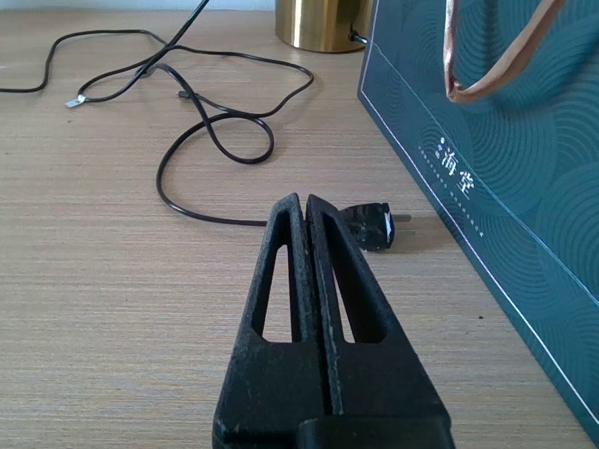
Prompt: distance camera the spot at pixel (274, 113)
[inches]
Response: 15.8

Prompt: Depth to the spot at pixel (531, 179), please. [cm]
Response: 22.9

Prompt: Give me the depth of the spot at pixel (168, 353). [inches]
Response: 9.3

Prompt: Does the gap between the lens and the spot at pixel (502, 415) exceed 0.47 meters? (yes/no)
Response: no

